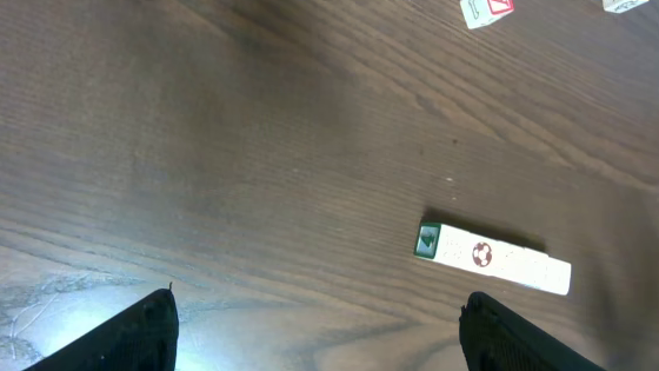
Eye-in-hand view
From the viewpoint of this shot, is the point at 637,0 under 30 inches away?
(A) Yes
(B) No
(A) Yes

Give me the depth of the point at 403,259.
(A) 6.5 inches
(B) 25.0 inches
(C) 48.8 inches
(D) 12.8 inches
(D) 12.8 inches

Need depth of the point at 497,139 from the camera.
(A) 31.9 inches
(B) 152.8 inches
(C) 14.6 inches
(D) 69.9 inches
(C) 14.6 inches

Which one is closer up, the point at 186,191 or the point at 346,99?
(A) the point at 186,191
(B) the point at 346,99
(A) the point at 186,191

